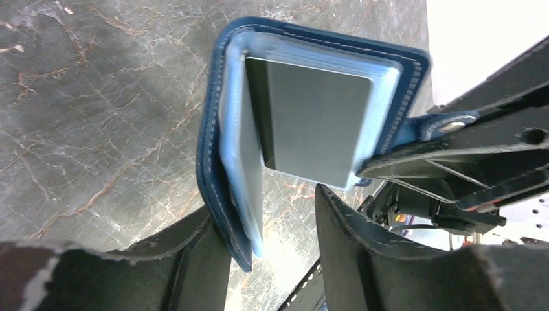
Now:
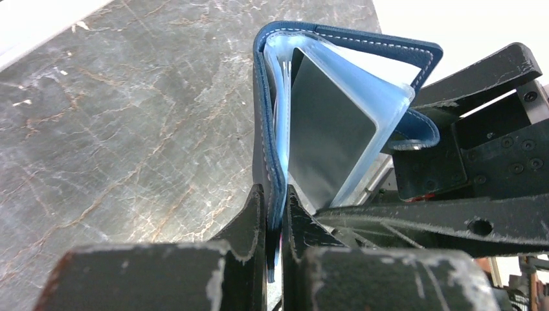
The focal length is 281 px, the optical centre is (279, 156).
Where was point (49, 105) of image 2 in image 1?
[49, 55]
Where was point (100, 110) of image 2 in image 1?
[115, 68]
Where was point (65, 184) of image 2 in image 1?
[69, 162]
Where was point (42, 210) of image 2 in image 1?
[41, 194]
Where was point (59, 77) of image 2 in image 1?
[63, 16]
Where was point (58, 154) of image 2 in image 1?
[61, 123]
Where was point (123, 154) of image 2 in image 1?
[142, 127]
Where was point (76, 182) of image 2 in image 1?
[83, 160]
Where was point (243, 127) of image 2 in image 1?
hidden
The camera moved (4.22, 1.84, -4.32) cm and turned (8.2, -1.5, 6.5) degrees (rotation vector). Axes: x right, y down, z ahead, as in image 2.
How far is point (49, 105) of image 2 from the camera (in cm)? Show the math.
Match in image 1: (49, 55)
Lens distortion: small
Corrected for the turn = (49, 55) rotated by (-8.2, 1.5, -6.5) degrees = (61, 124)
Parallax in y = 124 - 105 = 19 px
Pixels from centre = 124 - 156 = -32 px
Depth = (focal length * move down - pixels from centre * move ahead) / parallax = (281 * 1.84 - (-32) * (-4.32)) / 19 = (517.04 - 138.24) / 19 = 378.8 / 19 = 19.9 cm
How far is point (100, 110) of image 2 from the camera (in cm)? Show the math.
Match in image 1: (115, 68)
Lens distortion: small
Corrected for the turn = (115, 68) rotated by (-8.2, 1.5, -6.5) degrees = (123, 129)
Parallax in x = 123 - 100 = 23 px
Pixels from centre = 123 - 279 = -156 px
Depth = (focal length * move right - pixels from centre * move ahead) / parallax = (281 * 4.22 - (-156) * (-4.32)) / 23 = (1185.82 - 673.92) / 23 = 511.9 / 23 = 22.3 cm
